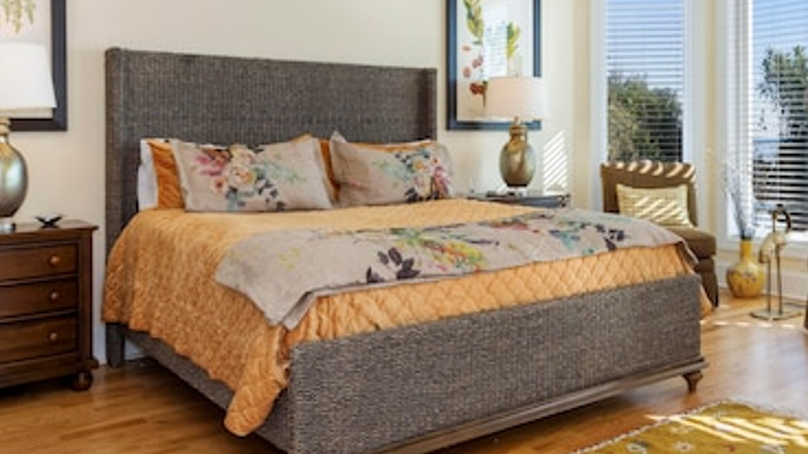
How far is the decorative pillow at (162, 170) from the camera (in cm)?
389.1
